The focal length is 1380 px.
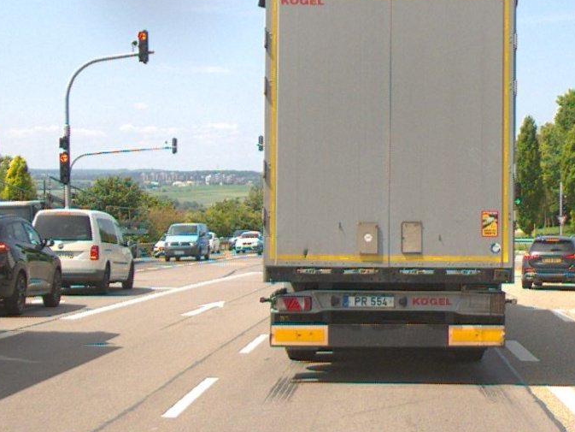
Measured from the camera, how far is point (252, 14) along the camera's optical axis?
13.7 m

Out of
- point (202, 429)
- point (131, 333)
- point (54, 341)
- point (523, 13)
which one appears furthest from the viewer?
point (131, 333)

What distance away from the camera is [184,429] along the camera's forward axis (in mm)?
10753

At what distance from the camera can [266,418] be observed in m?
11.3

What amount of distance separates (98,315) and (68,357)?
8.28 metres

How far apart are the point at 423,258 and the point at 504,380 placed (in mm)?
1600

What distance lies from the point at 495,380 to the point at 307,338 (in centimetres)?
201

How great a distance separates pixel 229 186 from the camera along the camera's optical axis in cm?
1349

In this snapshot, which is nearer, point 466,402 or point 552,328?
point 466,402

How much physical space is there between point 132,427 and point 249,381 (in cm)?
332

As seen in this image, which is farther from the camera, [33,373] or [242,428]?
[33,373]

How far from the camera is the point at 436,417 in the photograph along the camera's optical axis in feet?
37.4

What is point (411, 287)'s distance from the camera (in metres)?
17.2

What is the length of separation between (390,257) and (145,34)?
87.1ft

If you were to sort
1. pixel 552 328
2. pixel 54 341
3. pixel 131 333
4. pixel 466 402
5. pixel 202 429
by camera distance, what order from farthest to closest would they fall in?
pixel 552 328
pixel 131 333
pixel 54 341
pixel 466 402
pixel 202 429

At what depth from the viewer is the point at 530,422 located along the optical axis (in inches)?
440

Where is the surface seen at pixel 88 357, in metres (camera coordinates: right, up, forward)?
(-2.34, -1.59, 16.58)

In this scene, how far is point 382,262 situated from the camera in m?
13.7

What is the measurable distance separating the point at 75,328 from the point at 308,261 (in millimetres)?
8651

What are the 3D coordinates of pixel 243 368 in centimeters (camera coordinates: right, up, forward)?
(-48, -162, 1549)

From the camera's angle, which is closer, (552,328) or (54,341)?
(54,341)

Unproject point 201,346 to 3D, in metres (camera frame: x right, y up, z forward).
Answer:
(-1.12, -1.62, 18.23)

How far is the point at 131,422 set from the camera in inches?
437
